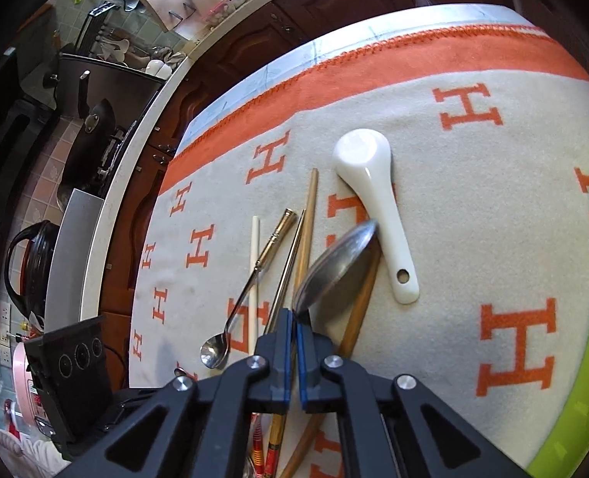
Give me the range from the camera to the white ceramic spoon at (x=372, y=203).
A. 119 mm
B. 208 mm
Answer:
A.
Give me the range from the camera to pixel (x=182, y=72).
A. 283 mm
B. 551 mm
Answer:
B.
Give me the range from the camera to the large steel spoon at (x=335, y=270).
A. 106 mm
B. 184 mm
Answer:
A.
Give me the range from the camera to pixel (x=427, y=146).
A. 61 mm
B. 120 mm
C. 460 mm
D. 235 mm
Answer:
B.
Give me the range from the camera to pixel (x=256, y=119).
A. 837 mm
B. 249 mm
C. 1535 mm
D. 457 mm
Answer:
B.
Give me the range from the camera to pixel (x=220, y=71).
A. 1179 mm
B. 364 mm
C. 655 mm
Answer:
C.
